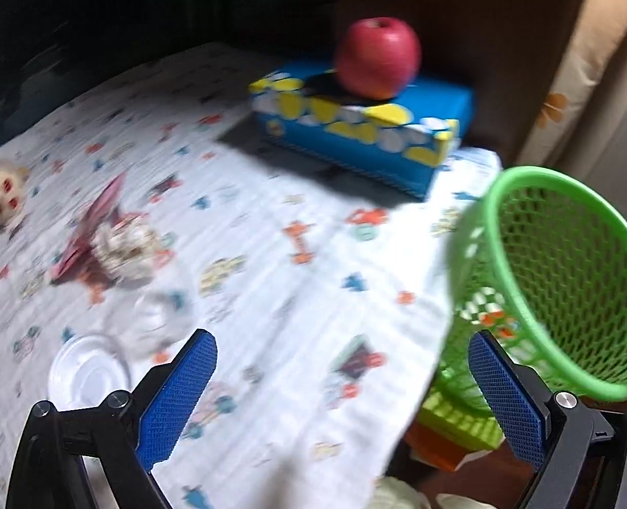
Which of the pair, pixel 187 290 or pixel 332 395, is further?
pixel 187 290

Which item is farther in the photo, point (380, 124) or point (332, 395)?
point (380, 124)

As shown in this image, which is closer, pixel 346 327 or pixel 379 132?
pixel 346 327

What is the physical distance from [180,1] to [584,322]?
1010mm

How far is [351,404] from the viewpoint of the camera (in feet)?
0.66

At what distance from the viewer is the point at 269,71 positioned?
0.52 m

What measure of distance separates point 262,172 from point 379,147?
0.14 meters

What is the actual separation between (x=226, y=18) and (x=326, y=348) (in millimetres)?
800

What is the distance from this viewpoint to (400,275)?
26.1 centimetres

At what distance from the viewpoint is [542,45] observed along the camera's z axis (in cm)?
22.5

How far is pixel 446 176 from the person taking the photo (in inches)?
13.34

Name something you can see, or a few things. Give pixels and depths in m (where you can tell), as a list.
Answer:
- green perforated plastic basket [570, 281]: 0.334 m
- clear round plastic lid [86, 371]
- clear crumpled plastic cup [155, 318]

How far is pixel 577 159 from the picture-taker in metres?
0.53

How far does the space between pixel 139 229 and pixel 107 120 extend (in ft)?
1.20

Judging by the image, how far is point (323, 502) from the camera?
0.16 m

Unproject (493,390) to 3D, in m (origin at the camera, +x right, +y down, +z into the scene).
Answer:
(0.057, 0.045, 0.083)

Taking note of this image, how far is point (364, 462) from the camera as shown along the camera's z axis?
17.7cm

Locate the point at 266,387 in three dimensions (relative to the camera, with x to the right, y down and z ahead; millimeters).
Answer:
(-35, 95, 211)
